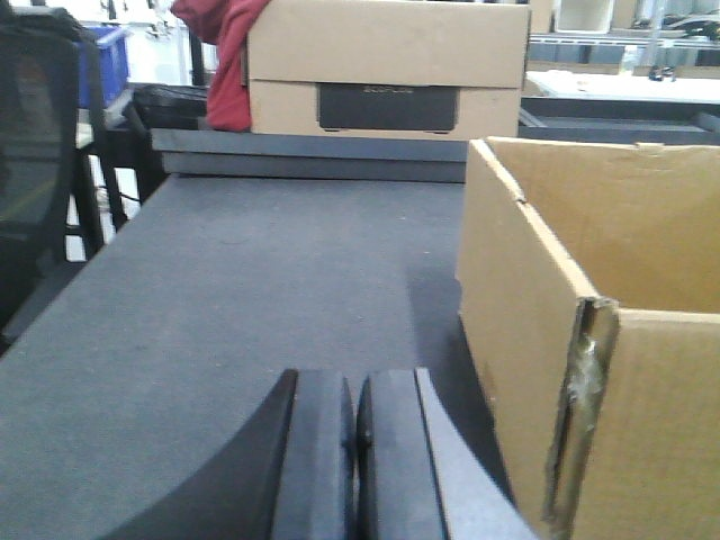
[request] Next: depth of pixel 131,489 minus depth of pixel 592,476. Answer in mm. Tell me briefly.
[reply] About 113 millimeters.
[request] Between pixel 131,489 and pixel 221,197, what's the distance, in mm? Answer in a sentence.
[reply] That's roughly 590 millimeters.
[request] Work out whether pixel 38,512 or pixel 635,261 is the more distant one. Answer in a sentence.
[reply] Pixel 635,261, it's more distant.
[request] What is the depth value of pixel 221,197, in mm? Answer in a sentence.
[reply] It's 922 millimeters away.
[request] What depth does the camera see pixel 354,466 at, in mm? Tell me briefly.
[reply] Maybe 82 millimeters.
[request] How far off is pixel 354,466 from pixel 17,20, in mm? Tell me briefly.
[reply] Somewhere around 1391 millimeters.
[request] Say the depth of pixel 17,20. Answer in mm. Tell me briefly.
[reply] Looks like 1177 millimeters.
[request] Kindly provide the distance between pixel 635,261 and pixel 38,512. Answer in mm. Tell me briefly.
[reply] 553 millimeters or so.
